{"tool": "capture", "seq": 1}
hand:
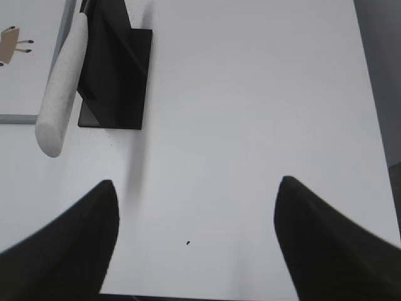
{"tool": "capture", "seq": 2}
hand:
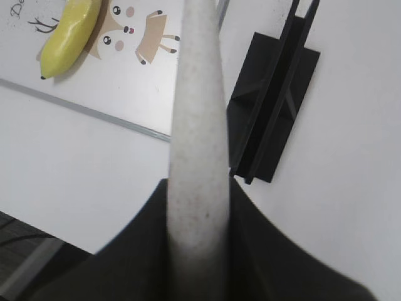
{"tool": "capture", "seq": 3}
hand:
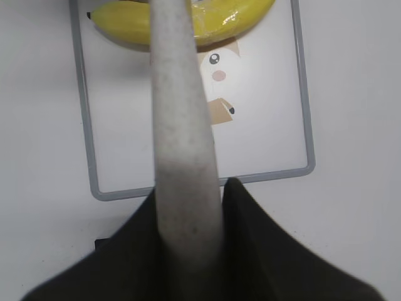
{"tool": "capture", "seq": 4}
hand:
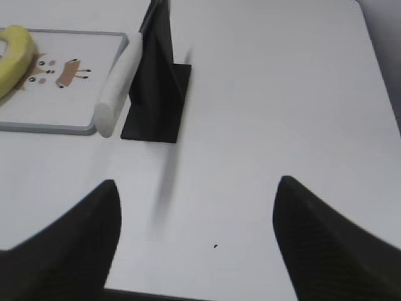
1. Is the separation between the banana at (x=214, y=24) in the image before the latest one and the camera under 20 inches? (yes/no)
Yes
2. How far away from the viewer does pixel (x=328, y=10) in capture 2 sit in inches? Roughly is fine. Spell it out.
Fourteen inches
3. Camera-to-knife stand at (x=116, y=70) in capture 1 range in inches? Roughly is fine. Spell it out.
Fifteen inches
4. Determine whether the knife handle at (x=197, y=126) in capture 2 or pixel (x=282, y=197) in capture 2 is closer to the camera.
The knife handle at (x=197, y=126) in capture 2
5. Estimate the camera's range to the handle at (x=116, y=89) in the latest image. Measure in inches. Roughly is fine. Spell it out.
Eleven inches
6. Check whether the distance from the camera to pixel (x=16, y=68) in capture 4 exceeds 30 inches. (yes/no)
No
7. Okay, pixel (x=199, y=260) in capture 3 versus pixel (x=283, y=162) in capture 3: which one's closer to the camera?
Pixel (x=199, y=260) in capture 3
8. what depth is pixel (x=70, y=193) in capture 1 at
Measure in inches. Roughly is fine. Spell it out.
Fourteen inches
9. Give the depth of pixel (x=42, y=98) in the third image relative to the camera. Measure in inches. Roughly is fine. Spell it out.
Twelve inches
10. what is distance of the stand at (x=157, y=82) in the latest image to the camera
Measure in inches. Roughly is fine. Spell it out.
Sixteen inches
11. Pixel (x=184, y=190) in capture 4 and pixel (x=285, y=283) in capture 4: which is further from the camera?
Pixel (x=184, y=190) in capture 4
